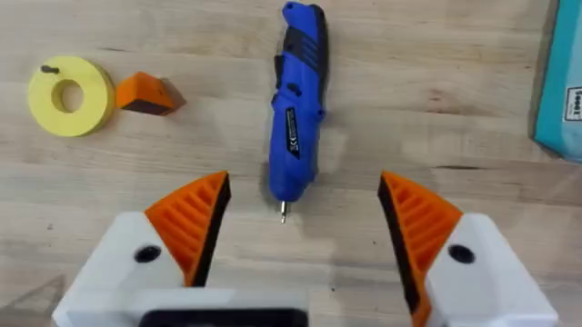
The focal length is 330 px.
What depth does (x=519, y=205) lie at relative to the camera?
37.0 cm

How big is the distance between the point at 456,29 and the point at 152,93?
32.6 cm

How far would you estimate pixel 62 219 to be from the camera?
38.6 cm

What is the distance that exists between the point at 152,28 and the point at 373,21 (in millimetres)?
245

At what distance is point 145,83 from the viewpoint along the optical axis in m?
0.321

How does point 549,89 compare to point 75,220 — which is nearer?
point 549,89

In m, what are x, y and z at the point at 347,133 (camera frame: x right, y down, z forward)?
(0.059, -0.028, 0.372)

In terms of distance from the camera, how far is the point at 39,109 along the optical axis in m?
0.365

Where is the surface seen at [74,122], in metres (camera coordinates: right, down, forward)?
(-0.242, -0.040, 0.365)

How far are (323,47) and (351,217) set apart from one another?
0.614 feet

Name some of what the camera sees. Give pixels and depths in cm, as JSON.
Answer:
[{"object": "tiny dark screw", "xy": [50, 69], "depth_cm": 35.3}, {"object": "teal case", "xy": [559, 83], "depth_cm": 33.7}, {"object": "blue screwdriver", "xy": [296, 109], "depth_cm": 33.1}]

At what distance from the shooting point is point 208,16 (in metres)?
0.369

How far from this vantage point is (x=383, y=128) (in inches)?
14.59

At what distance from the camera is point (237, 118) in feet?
1.229

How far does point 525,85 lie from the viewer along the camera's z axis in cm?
36.3

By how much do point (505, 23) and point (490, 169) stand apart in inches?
6.30
